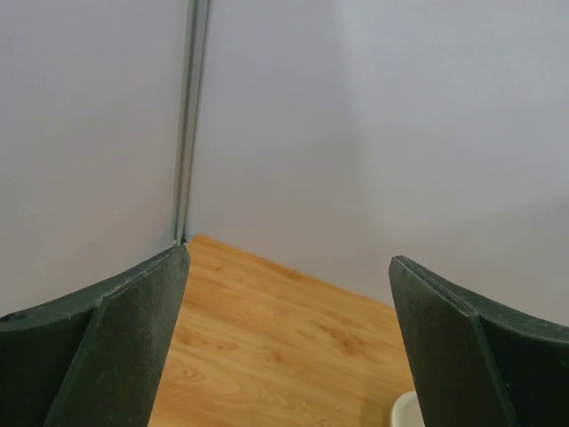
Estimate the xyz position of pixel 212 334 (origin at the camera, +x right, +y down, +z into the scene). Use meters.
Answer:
(-0.155, 0.235, 0.688)

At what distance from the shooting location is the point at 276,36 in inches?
22.76

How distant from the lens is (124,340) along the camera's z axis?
0.313 ft

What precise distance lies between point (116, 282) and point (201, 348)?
619 millimetres

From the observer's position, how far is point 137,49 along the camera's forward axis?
475 mm

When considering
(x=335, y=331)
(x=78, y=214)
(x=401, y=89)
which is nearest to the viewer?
(x=78, y=214)

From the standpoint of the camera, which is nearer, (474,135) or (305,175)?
(474,135)

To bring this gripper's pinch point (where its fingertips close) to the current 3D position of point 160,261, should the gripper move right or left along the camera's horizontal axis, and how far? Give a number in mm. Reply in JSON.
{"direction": "left", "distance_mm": 46}

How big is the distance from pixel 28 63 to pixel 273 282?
0.625m

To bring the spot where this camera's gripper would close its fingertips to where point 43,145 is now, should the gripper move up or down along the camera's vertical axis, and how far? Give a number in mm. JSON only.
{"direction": "up", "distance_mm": 97}

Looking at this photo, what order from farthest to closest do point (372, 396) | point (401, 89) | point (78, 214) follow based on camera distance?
point (372, 396) → point (401, 89) → point (78, 214)

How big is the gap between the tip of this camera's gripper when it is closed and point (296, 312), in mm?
663

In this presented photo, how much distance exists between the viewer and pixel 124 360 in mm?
95

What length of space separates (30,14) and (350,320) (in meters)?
0.749

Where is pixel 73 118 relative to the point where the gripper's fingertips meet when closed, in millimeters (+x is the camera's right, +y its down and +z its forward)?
(-256, -135, 258)

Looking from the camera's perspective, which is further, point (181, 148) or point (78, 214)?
point (181, 148)

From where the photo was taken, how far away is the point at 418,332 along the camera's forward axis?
114 millimetres

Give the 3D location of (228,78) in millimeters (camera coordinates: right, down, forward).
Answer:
(-113, -255, 640)

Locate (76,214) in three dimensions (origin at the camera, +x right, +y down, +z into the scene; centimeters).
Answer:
(-29.6, -0.3, 47.7)

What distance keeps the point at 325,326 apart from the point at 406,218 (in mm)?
296

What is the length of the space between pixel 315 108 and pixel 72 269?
47.7 centimetres

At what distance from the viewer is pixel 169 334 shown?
0.430ft

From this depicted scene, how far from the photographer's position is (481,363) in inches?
3.05

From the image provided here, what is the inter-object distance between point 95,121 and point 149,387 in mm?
432

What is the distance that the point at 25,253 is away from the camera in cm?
41.2

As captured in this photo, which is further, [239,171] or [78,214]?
[239,171]

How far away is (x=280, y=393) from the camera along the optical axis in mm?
636
